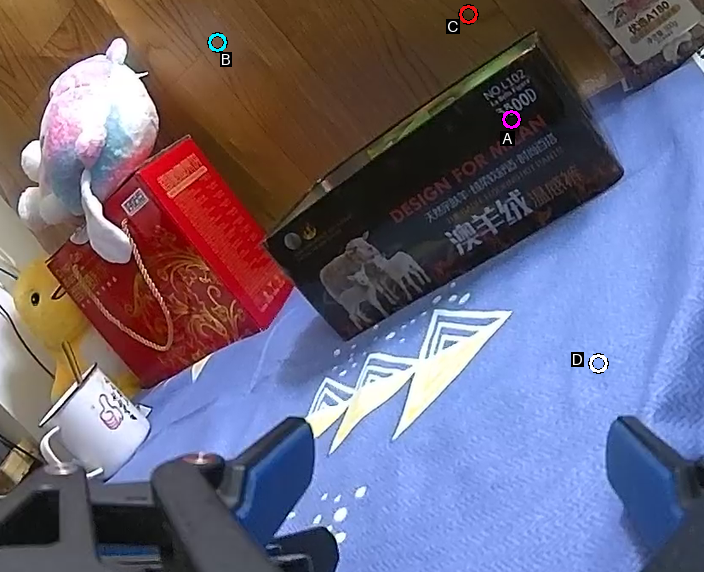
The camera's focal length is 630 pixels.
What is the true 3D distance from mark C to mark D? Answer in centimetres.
40.9 centimetres
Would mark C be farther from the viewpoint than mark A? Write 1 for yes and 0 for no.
1
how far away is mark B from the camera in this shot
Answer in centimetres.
59.8 centimetres
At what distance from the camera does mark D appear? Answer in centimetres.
20.7 centimetres
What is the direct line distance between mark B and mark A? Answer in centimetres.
39.5 centimetres
